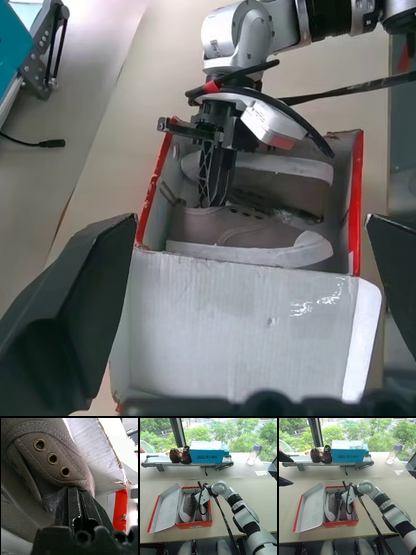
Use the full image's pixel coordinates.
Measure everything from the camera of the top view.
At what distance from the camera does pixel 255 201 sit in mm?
324

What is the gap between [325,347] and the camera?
0.771 feet

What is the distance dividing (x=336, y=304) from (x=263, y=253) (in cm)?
7.7

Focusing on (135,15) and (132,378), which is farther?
(135,15)

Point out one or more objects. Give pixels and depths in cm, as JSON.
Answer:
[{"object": "shoebox", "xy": [350, 209], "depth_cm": 27.0}]

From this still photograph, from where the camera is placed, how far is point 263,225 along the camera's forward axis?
31.4cm

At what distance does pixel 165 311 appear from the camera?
0.262 m

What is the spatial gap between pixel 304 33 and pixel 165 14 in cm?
28.3

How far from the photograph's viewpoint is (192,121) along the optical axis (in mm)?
295

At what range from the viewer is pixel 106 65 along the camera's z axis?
482mm

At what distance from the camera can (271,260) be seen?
0.286m

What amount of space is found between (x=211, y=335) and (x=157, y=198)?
0.130 m

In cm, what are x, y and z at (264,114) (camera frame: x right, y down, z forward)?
(4.2, -6.9, 25.2)

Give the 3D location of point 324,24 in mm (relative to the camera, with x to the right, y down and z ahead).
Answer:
(102, -162, 294)

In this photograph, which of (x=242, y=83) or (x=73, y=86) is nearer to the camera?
(x=242, y=83)

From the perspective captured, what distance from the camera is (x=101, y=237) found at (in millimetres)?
79

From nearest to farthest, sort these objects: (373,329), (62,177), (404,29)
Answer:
(373,329) → (404,29) → (62,177)

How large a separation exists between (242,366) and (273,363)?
23 millimetres
